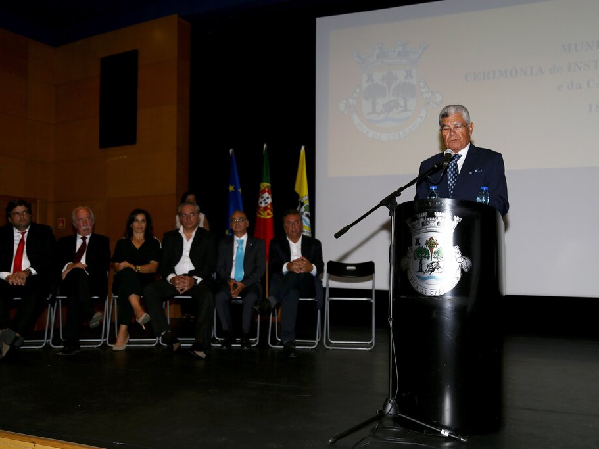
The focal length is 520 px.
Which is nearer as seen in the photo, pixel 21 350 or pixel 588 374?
pixel 588 374

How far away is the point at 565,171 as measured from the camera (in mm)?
4640

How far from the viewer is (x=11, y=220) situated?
477 centimetres

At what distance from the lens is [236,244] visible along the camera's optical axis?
16.1 ft

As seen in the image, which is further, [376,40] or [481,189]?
[376,40]

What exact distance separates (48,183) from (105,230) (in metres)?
1.33

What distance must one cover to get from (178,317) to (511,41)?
5005 millimetres

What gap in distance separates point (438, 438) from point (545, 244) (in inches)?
122

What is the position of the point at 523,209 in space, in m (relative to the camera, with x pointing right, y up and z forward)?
(2.08, 0.14, 4.80)

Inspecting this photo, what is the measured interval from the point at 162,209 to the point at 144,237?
1.88m

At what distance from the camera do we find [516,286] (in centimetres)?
481

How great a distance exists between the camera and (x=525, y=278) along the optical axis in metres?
4.78

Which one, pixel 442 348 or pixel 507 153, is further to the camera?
pixel 507 153

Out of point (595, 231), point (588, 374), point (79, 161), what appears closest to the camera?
point (588, 374)

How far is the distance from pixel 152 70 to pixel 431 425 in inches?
243

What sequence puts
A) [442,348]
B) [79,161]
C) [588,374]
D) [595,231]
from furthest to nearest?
[79,161]
[595,231]
[588,374]
[442,348]

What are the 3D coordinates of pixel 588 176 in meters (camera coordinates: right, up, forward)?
(2.55, 0.42, 4.56)

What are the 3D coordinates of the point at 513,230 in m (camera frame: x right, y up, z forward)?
(2.00, -0.06, 4.83)

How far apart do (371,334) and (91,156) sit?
15.6 ft

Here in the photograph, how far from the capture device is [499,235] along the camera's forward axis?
2.33m

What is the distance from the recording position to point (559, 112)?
15.3 feet

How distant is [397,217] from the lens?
2.37m

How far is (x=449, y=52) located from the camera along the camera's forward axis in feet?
16.8
